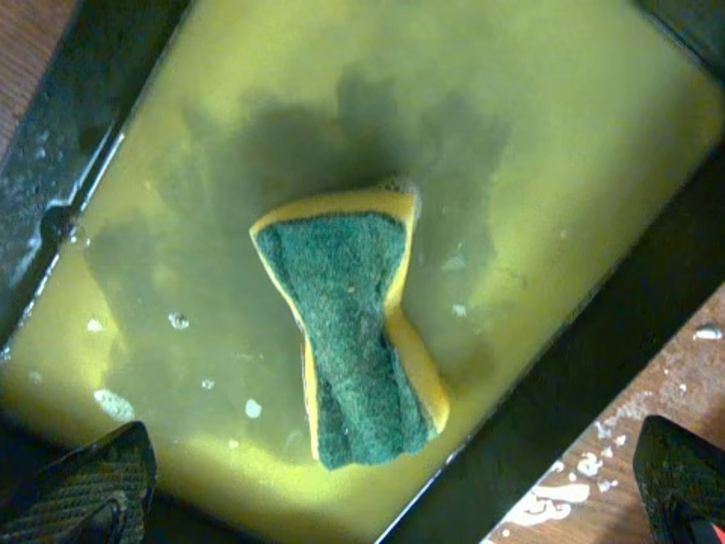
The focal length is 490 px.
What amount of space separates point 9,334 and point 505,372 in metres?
0.188

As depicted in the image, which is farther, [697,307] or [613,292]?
[613,292]

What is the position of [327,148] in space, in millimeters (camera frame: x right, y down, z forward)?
(-12, -42, 169)

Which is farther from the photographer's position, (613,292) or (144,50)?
(613,292)

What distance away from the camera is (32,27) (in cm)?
16.2

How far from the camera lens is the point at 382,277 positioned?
0.154 meters

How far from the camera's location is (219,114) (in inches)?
6.54

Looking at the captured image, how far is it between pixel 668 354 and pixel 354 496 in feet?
0.482

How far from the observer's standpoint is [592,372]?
0.542 feet

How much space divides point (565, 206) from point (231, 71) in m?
0.124

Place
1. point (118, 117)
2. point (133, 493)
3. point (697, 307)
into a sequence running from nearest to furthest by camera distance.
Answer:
1. point (133, 493)
2. point (697, 307)
3. point (118, 117)

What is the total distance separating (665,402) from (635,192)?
0.318 ft

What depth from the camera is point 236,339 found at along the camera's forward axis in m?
0.191

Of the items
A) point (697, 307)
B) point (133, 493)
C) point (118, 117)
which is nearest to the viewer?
point (133, 493)

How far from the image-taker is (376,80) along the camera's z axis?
16.2 cm

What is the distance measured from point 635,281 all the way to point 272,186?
5.26 inches

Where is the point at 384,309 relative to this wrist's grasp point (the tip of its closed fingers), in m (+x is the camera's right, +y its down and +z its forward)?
(0.001, -0.022, 0.065)

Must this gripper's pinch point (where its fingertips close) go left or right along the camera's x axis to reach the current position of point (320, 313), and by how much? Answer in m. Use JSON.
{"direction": "left", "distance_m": 0.019}

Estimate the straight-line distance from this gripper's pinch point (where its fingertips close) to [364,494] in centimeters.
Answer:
13.3

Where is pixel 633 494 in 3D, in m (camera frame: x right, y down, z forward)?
(0.126, 0.104, 0.218)

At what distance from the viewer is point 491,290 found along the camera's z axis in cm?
18.4

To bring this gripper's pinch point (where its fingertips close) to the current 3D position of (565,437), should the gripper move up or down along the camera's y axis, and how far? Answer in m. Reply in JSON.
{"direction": "down", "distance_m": 0.022}

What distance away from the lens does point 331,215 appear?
0.147 m

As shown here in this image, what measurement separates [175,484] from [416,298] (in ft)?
0.423

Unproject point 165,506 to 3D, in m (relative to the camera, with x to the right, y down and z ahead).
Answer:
(-0.082, 0.098, 0.209)

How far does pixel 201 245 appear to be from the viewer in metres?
0.180
